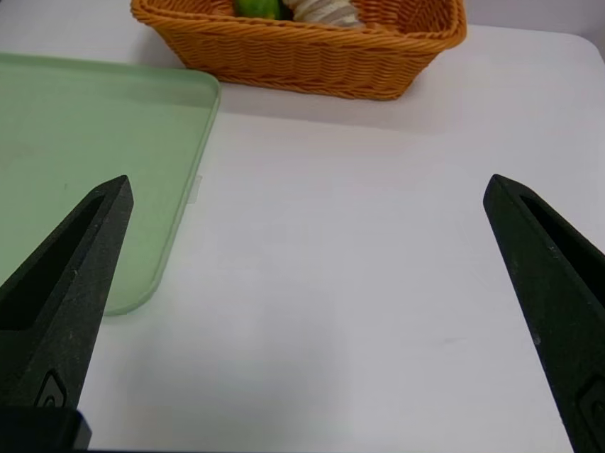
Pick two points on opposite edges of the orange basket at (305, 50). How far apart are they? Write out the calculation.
Physical size ~ 26.7 cm
Edge pixels: (147, 26), (466, 26)
Size in the image = 466 - 147 = 319 px
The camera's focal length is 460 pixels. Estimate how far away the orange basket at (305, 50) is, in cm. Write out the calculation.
Distance from the camera = focal length * physical size / size in the image = 460 * 26.7 / 319 = 38.5 cm
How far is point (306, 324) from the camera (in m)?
0.31
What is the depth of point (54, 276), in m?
0.09
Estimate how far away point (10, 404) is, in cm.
6.2
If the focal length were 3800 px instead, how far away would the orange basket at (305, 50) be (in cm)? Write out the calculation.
Distance from the camera = focal length * physical size / size in the image = 3800 * 26.7 / 319 = 318.1 cm
